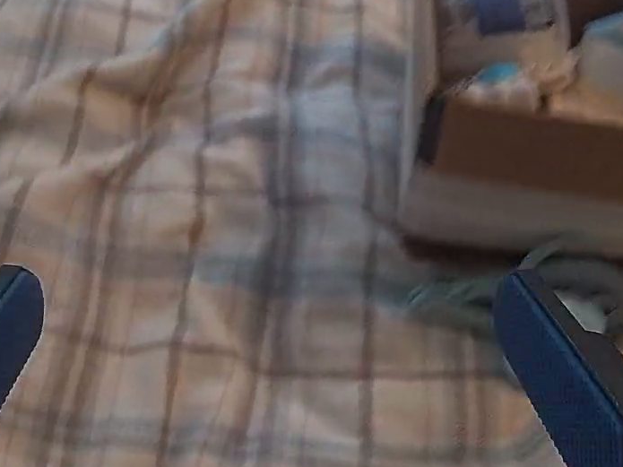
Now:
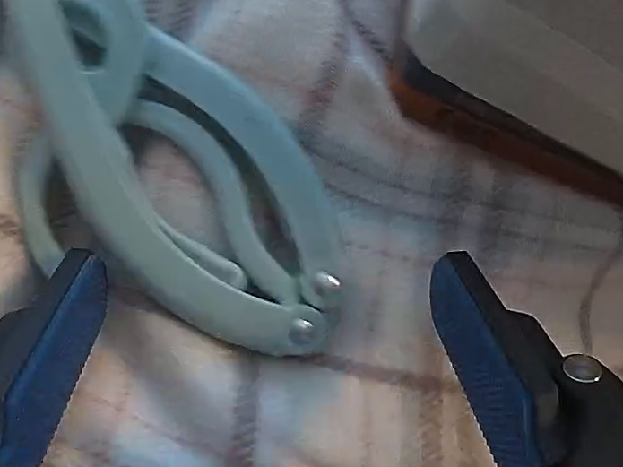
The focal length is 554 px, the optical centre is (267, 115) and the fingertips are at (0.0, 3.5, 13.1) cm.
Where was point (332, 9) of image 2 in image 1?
[363, 215]
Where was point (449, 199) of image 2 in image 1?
[443, 285]
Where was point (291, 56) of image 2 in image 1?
[351, 244]
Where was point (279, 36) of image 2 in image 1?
[342, 236]
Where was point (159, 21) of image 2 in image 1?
[282, 243]
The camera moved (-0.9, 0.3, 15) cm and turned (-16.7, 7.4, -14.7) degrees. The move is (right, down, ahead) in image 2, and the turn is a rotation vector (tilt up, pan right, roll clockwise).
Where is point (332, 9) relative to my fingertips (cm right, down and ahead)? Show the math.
Match in image 1: (363, 215)
Lens distortion: too large to triangulate
Depth ≈ 14.4 cm
Right of the camera = (x - centre x) · depth / focal length = (332 - 267) · 14.4 / 554 = 1.7 cm
Down from the camera = (y - centre y) · depth / focal length = (9 - 115) · 14.4 / 554 = -2.8 cm
Offset = (right, down, depth) - fingertips = (1.7, -2.8, 14.4) - (0.0, 3.5, 13.1) = (1.7, -6.3, 1.3) cm
Between the fingers? no
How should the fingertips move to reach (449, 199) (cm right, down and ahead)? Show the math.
Match in image 1: (443, 285)
Lens distortion: noticeable, but triangulation still works here
Without the rotation = (443, 285) rotated by (16.7, -7.4, 14.7) degrees = (335, 144)
Disparity in x = 335 - 449 = -114 px
Pixels from centre = 335 - 267 = 68 px
Depth = (focal length · move right - pixels from centre · move ahead) / disparity = (554 · (-0.9) - 68 · 15) / (-114) = (-498.6 - 1020) / (-114) = -1518.6 / (-114) = 13.3 cm
Right of the camera ≈ 4.6 cm
Down from the camera ≈ 2.1 cm
Offset = (right, down, depth) - fingertips = (4.6, 2.1, 13.3) - (0.0, 3.5, 13.1) = (4.6, -1.4, 0.2) cm
Between the fingers? maybe
